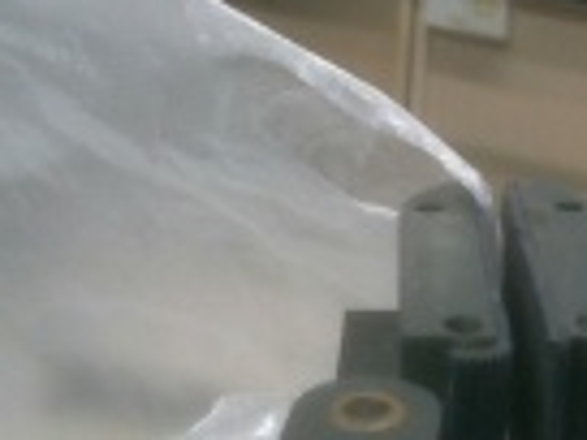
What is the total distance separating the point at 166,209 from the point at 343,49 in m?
1.766

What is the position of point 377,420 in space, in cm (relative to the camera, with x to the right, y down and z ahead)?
(0.6, 1.5, 6.9)

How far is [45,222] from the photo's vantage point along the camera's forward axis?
193mm

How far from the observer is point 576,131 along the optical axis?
166.4 cm

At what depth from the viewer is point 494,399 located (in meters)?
0.078

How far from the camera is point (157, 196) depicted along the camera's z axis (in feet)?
0.601

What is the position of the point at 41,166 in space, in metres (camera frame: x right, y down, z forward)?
(-0.049, -0.011, 0.192)

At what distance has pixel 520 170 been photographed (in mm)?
1766

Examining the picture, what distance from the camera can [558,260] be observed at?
0.090 metres

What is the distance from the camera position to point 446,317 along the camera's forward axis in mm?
83

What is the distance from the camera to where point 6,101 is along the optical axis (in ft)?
0.638

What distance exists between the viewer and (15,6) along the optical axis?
0.636ft

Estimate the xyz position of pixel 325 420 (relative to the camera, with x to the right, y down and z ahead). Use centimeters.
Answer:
(0.3, 1.5, 6.9)
